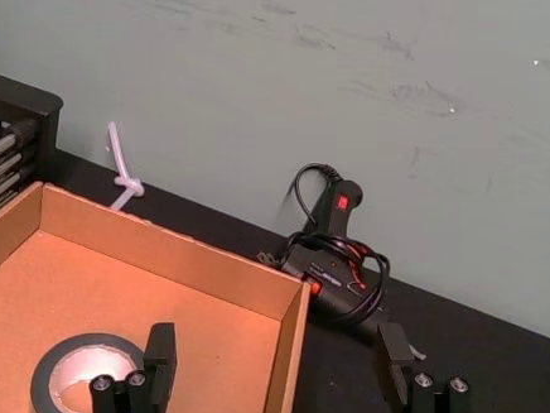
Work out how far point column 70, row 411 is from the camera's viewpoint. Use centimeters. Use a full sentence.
Point column 70, row 411 appears at a camera distance of 23.4 cm.
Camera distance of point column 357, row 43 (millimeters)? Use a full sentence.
In this image, the depth of point column 357, row 43 is roughly 363 mm.
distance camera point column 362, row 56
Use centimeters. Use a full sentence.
Looking through the camera, point column 362, row 56 is about 36.7 cm away.
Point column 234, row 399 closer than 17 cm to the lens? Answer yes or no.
No.
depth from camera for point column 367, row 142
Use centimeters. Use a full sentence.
The distance from the camera to point column 367, row 142 is 39.7 cm.
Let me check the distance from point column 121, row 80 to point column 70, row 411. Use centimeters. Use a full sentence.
A string stretched from point column 121, row 80 to point column 70, row 411 would measure 27.4 cm.
